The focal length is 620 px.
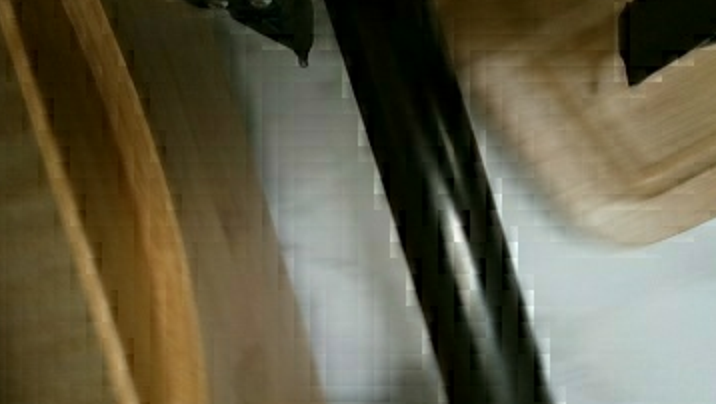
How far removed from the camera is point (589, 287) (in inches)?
8.39

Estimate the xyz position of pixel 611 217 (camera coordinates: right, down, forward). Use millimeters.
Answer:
(78, 5, 194)

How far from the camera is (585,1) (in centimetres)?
18.9

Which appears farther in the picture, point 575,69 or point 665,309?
point 665,309

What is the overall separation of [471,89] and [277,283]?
9.2 cm

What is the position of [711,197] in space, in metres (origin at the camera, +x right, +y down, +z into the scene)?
(0.109, -0.002, 0.195)

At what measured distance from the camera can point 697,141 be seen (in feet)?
0.630

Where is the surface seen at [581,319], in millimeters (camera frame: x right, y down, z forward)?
(76, 40, 214)

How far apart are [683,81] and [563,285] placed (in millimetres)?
75

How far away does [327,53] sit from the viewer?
0.213 m

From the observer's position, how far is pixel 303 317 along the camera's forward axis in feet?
0.724

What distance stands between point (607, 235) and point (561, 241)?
0.065 ft

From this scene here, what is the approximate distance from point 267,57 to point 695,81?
0.450 ft

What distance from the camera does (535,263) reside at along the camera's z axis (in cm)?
21.4

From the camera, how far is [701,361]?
0.697 ft

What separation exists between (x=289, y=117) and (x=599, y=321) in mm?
127

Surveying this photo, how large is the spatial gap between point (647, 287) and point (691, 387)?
3.7 centimetres

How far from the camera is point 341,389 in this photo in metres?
0.222

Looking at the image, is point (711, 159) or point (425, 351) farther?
point (425, 351)

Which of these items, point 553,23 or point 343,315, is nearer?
point 553,23

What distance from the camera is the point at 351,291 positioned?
219 millimetres
